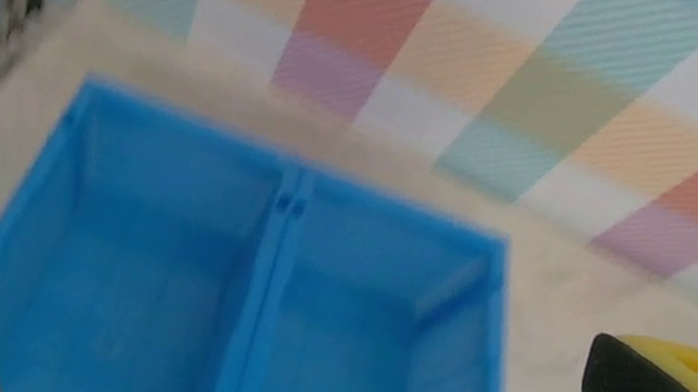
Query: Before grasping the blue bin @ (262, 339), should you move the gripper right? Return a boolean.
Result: false
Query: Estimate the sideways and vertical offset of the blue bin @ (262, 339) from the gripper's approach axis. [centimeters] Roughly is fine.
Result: 1cm left, 17cm down
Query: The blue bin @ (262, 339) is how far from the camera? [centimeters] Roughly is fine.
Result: about 33cm
